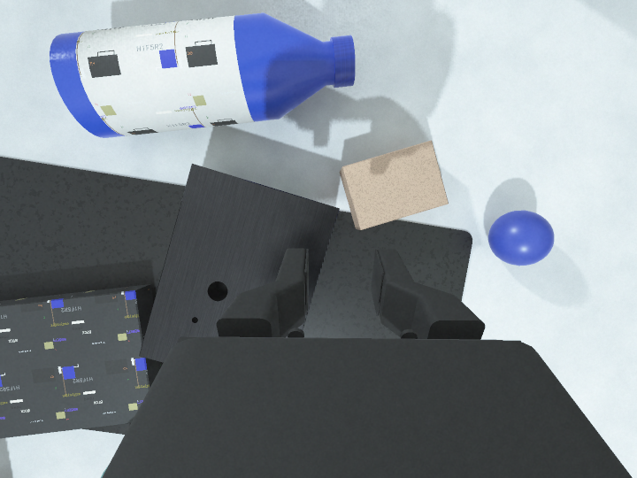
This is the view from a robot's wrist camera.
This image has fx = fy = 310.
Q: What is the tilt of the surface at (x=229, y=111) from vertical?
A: Around 22 degrees.
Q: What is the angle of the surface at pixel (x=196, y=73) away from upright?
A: Around 69 degrees.
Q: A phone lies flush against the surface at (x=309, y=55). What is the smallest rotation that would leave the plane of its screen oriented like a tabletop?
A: Around 28 degrees.
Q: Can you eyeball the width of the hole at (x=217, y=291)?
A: Around 1.3 centimeters.
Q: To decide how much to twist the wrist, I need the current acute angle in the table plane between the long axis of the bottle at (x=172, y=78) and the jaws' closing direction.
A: Around 7 degrees.
